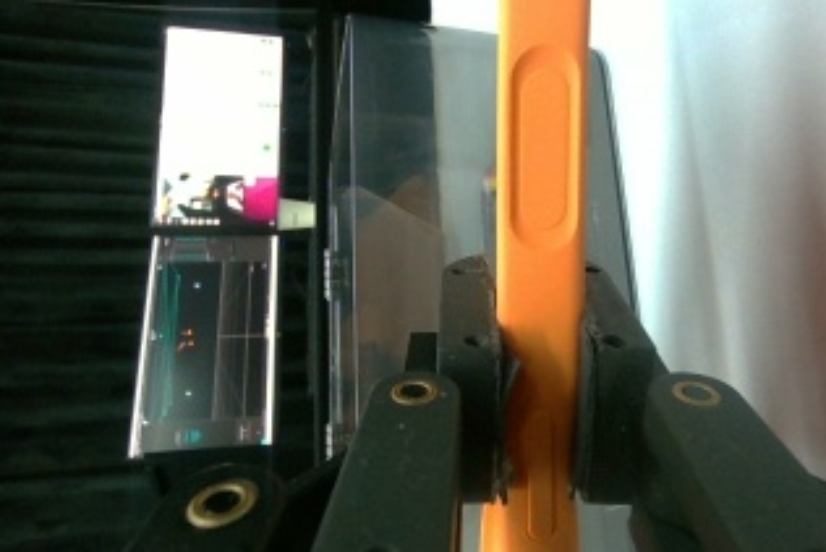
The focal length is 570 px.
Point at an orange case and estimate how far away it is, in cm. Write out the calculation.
Position in the image: (529, 527)
Edges: (497, 266), (583, 267)
Apparent span = √((583 − 497)² + (267 − 266)²) = 86 px
Real span ≈ 1.3 cm
Distance from the camera = focal length × real span / apparent span = 570 × 1.3 / 86 = 8.6 cm
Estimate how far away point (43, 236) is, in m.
1.815
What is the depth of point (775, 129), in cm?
14.5
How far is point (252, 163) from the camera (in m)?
1.672
